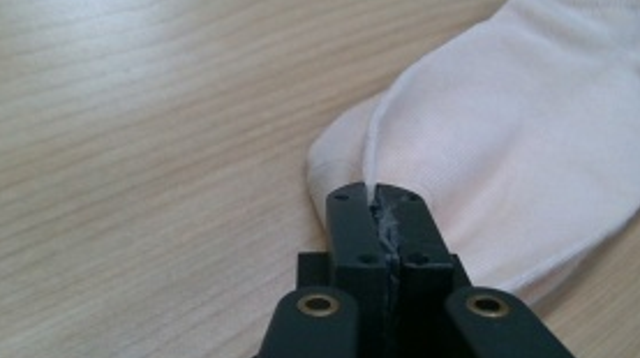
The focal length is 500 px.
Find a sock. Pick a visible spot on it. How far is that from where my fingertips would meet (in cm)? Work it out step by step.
Where the fingertips would meet: pixel (364, 252), depth ≈ 11.4 cm
Sock: pixel (585, 95), depth ≈ 17.7 cm
Forward = object depth - fingertip depth = 17.7 - 11.4 = 6.3 cm
Right of the fingertips ≈ 8.4 cm
Down from the fingertips ≈ -5.1 cm
Distance = √(forward² + right² + down²) = √(6.3² + 8.4² + (-5.1)²) = 11.7 cm
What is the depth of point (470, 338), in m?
0.067
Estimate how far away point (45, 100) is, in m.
0.144
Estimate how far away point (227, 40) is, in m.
0.172
